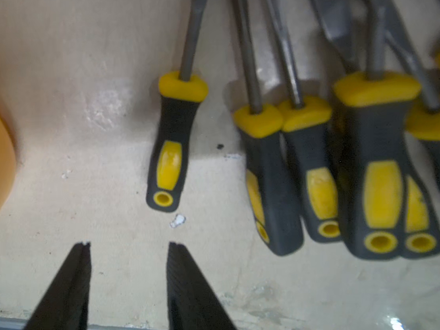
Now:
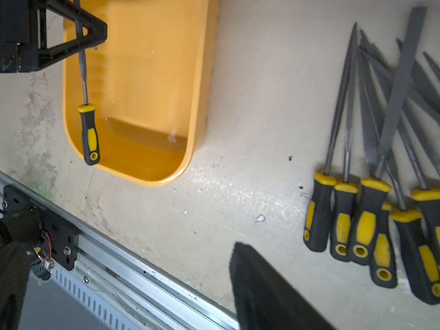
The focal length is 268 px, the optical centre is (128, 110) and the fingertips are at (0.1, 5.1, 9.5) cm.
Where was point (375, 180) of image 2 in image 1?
[370, 82]
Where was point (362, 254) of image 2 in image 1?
[387, 247]
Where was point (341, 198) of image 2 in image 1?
[301, 142]
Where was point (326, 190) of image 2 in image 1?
[270, 145]
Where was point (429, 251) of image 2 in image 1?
out of view
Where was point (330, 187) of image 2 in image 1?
[274, 134]
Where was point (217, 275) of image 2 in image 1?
[159, 306]
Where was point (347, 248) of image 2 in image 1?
[346, 236]
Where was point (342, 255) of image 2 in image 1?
[333, 237]
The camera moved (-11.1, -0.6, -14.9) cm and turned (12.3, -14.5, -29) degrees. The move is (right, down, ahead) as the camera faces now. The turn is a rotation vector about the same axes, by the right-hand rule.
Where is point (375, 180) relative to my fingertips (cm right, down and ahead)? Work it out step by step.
Same point in image 1: (370, 82)
Lens distortion: small
Without the rotation = (370, 82) rotated by (-12.3, 14.5, 29) degrees = (512, 333)
Shift in y = 333 - 180 = 153 px
Pixels from centre = 333 - 110 = 223 px
Depth = (focal length × move down - pixels from centre × move ahead) / shift = (268 × (-0.6) - 223 × (-14.9)) / 153 = (-160.8 - (-3322.7)) / 153 = 3161.9 / 153 = 20.7 cm
Right of the camera ≈ 19.1 cm
Down from the camera ≈ 5.1 cm
Offset = (right, down, depth) - fingertips = (19.1, 5.1, 20.7) - (0.1, 5.1, 9.5) = (19.0, 0.0, 11.2) cm
Between the fingers? no
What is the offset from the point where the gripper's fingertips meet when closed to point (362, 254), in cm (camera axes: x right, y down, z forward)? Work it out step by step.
Same point in image 1: (387, 247)
Lens distortion: small
Without the rotation = (387, 247) rotated by (-12.3, 14.5, 29) degrees = (464, 622)
Shift in y = 622 - 254 = 368 px
Pixels from centre = 622 - 110 = 512 px
Depth = (focal length × move down - pixels from centre × move ahead) / shift = (268 × (-0.6) - 512 × (-14.9)) / 368 = (-160.8 - (-7628.8)) / 368 = 7468 / 368 = 20.3 cm
Right of the camera ≈ 17.8 cm
Down from the camera ≈ 10.3 cm
Offset = (right, down, depth) - fingertips = (17.8, 10.3, 20.3) - (0.1, 5.1, 9.5) = (17.7, 5.2, 10.8) cm
Between the fingers? no
